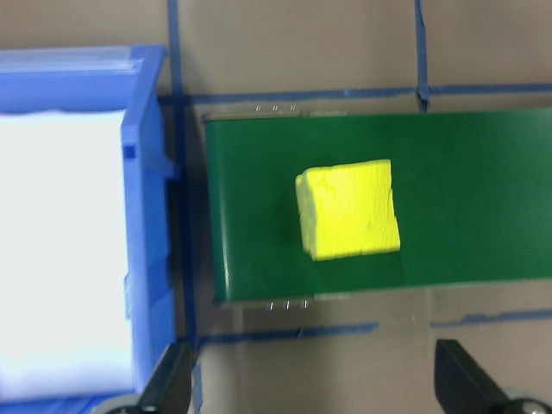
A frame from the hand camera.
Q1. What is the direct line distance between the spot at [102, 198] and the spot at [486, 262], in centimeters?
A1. Approx. 33.4 cm

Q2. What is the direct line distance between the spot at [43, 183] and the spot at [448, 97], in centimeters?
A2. Approx. 38.8 cm

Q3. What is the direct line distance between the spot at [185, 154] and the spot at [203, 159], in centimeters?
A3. Approx. 1.8 cm

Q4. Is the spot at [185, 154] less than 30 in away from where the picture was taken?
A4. Yes

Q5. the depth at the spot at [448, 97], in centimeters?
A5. Approx. 39.8 cm

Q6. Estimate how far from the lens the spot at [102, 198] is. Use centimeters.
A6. Approx. 35.1 cm

